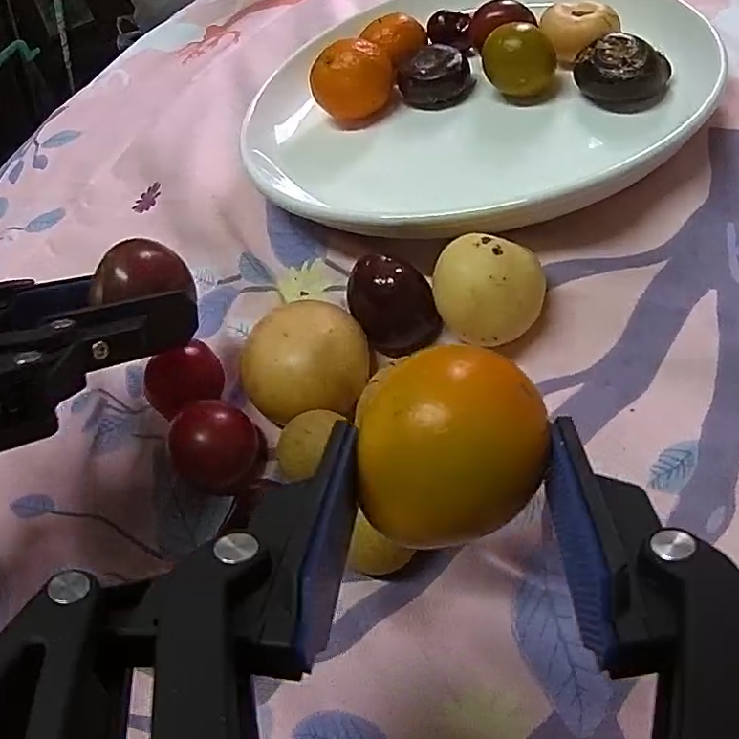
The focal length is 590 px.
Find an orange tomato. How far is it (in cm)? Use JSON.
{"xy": [456, 423], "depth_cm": 10.4}
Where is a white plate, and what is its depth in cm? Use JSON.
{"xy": [483, 164], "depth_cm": 27.0}
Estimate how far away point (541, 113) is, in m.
0.288
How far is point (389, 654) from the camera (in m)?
0.138
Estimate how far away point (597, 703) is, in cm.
12.0
